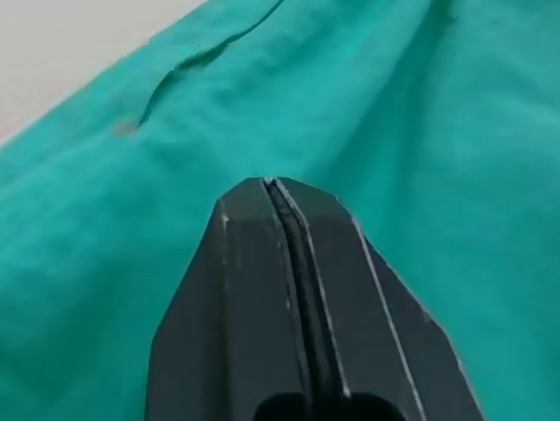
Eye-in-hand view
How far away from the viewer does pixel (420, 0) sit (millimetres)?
196 mm.
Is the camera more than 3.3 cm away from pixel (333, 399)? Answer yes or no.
Yes.
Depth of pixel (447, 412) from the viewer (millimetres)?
62 mm.
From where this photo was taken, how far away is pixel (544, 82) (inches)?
6.9 in.
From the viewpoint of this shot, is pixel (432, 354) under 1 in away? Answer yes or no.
No.
